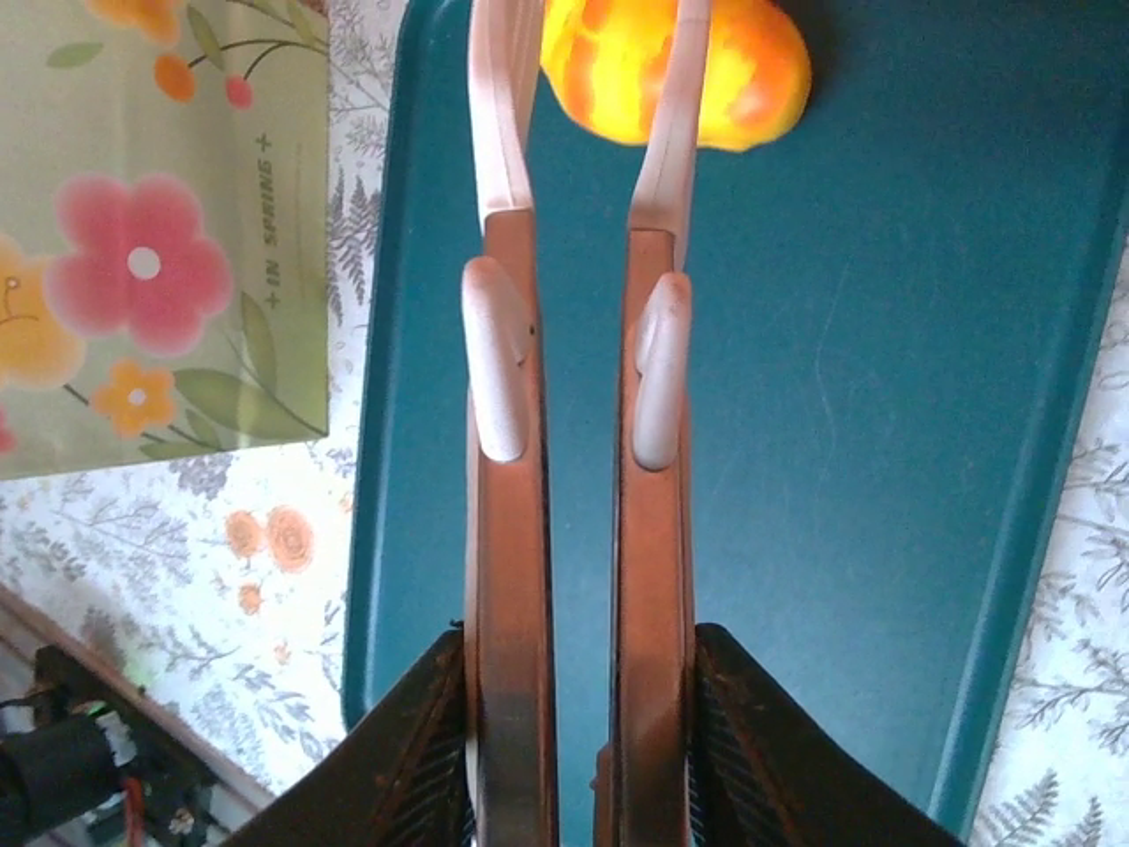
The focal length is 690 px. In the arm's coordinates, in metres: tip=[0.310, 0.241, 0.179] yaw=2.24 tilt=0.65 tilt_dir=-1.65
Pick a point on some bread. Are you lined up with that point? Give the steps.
Bread: at (750, 80)
Going straight down, the gripper lands at: (581, 659)
Error right in the picture ≈ -0.010 m, ignoring height (the point only appears right of the landing spot because of the viewpoint)
Error up in the picture ≈ 0.132 m
Picture right, in the arm's axes = (cos(yaw), sin(yaw)) = (cos(2.24), sin(2.24)) = (-0.620, 0.784)
Picture up, in the arm's axes = (-sin(yaw), cos(yaw)) = (-0.784, -0.620)
Move = error right × picture right + error up × picture up = -0.010 × (-0.620, 0.784) + 0.132 × (-0.784, -0.620) = (-0.097, -0.090) m
Goal = tip + move = (0.310, 0.241) + (-0.097, -0.090) = (0.213, 0.151) m
Length of the move = √((-0.097)² + (-0.090)²) = 0.132 m
Lined up (within 0.02 m)? 0.132 ≥ 0.02, so no
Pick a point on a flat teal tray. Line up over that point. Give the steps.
Flat teal tray: at (882, 389)
Going straight down, the gripper lands at: (581, 659)
Error right in the picture ≈ 0.023 m
Error up in the picture ≈ 0.039 m
Picture right, in the arm's axes = (cos(yaw), sin(yaw)) = (cos(2.24), sin(2.24)) = (-0.620, 0.784)
Picture up, in the arm's axes = (-sin(yaw), cos(yaw)) = (-0.784, -0.620)
Move = error right × picture right + error up × picture up = 0.023 × (-0.620, 0.784) + 0.039 × (-0.784, -0.620) = (-0.045, -0.006) m
Goal = tip + move = (0.310, 0.241) + (-0.045, -0.006) = (0.265, 0.235) m
Length of the move = √((-0.045)² + (-0.006)²) = 0.045 m
Lined up already (within 0.02 m)? 0.045 ≥ 0.02, so no
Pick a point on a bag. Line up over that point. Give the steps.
Bag: at (159, 230)
Going straight down, the gripper lands at: (581, 659)
Error right in the picture ≈ -0.228 m
Error up in the picture ≈ 0.105 m
Picture right, in the arm's axes = (cos(yaw), sin(yaw)) = (cos(2.24), sin(2.24)) = (-0.620, 0.784)
Picture up, in the arm's axes = (-sin(yaw), cos(yaw)) = (-0.784, -0.620)
Move = error right × picture right + error up × picture up = -0.228 × (-0.620, 0.784) + 0.105 × (-0.784, -0.620) = (0.059, -0.244) m
Goal = tip + move = (0.310, 0.241) + (0.059, -0.244) = (0.369, -0.003) m
Length of the move = √(0.059² + (-0.244)²) = 0.251 m
Lined up already (within 0.02 m)? 0.251 ≥ 0.02, so no
